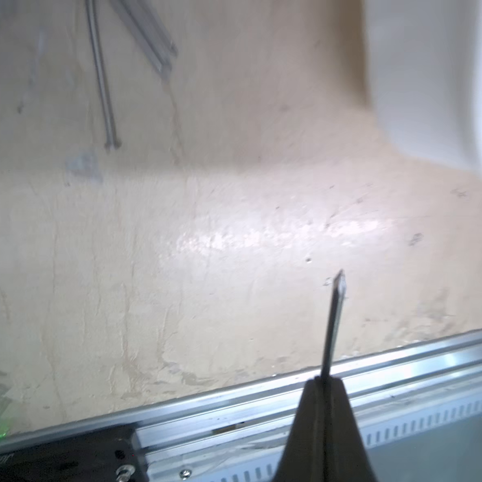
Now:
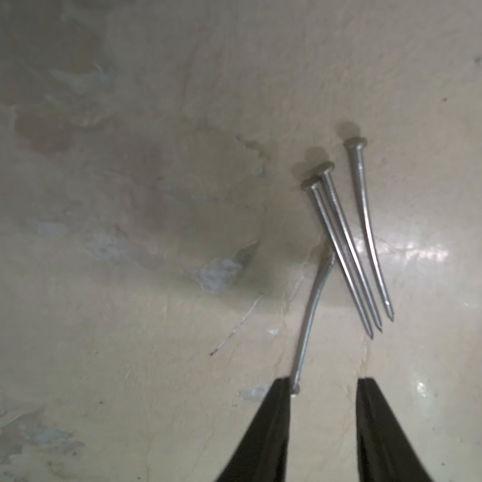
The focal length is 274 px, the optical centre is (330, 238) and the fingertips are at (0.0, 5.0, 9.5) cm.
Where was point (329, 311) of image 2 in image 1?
[116, 47]
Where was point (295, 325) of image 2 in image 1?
[89, 65]
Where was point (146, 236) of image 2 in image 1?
out of view
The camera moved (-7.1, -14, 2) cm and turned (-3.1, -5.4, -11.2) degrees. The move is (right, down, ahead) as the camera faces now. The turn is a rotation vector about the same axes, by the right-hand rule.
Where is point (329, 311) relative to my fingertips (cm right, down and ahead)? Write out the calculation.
Same point in image 1: (116, 47)
Lens distortion: small
With the camera's turn undone = (116, 47) rotated by (3.1, 5.4, 11.2) degrees = (187, 1)
Shift in y = 1 - 311 = -310 px
Pixels from centre = 1 - 238 = -237 px
Depth = (focal length · move down - pixels from centre · move ahead) / shift = (274 · (-14) - (-237) · 2) / (-310) = (-3836 - (-474)) / (-310) = -3362 / (-310) = 10.8 cm
Right of the camera ≈ 0.0 cm
Down from the camera ≈ 2.7 cm
From the fingertips = (right, down, depth) - fingertips = (0.0, 2.7, 10.8) - (0.0, 5.0, 9.5) = (0.0, -2.3, 1.3) cm
Between the fingers? no
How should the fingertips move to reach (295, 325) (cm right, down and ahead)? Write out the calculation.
Same point in image 1: (89, 65)
Lens distortion: small
With the camera's turn undone = (89, 65) rotated by (3.1, 5.4, 11.2) degrees = (160, 16)
Shift in y = 16 - 325 = -309 px
Pixels from centre = 16 - 238 = -222 px
Depth = (focal length · move down - pixels from centre · move ahead) / shift = (274 · (-14) - (-222) · 2) / (-309) = (-3836 - (-444)) / (-309) = -3392 / (-309) = 11.0 cm
Right of the camera ≈ -1.4 cm
Down from the camera ≈ 3.3 cm
From the fingertips = (right, down, depth) - fingertips = (-1.4, 3.3, 11.0) - (0.0, 5.0, 9.5) = (-1.4, -1.7, 1.5) cm
Between the fingers? no
